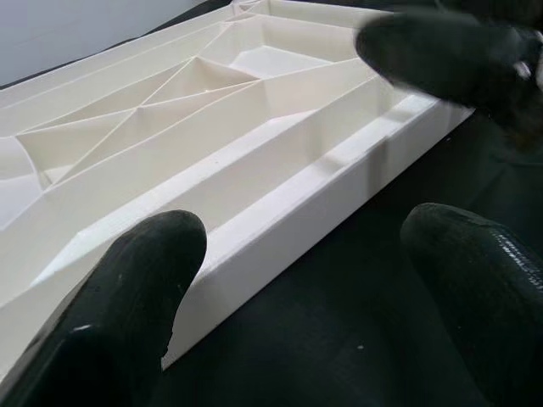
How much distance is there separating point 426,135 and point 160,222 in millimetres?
157

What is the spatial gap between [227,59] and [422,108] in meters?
0.206

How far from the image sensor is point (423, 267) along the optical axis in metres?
0.089

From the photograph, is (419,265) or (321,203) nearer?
(419,265)

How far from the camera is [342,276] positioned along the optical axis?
14.6cm

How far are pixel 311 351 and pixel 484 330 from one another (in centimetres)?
7.2

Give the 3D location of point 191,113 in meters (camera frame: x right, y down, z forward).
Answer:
(-0.054, -0.058, 0.228)

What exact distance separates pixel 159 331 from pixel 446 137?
0.195m

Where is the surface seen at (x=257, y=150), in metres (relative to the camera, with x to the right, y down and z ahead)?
(-0.007, -0.023, 0.155)

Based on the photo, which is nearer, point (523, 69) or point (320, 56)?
point (523, 69)

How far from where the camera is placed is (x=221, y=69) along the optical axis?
27.4 centimetres

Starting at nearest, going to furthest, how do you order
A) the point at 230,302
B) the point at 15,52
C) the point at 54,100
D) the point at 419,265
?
the point at 419,265, the point at 230,302, the point at 54,100, the point at 15,52

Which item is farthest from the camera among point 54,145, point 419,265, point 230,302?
point 54,145

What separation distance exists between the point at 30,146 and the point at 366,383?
0.723 feet

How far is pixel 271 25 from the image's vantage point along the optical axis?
336 millimetres

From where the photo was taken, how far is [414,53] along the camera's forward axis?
0.396 feet

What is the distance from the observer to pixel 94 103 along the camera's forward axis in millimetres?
244

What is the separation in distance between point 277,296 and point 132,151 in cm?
10.9

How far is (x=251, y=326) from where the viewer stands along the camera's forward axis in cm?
13.7

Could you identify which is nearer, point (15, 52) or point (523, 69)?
point (523, 69)

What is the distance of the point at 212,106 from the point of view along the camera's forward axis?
0.207 meters

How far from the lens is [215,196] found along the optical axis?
152 millimetres

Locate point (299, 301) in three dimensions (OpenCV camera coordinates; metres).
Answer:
(0.010, 0.041, 0.142)
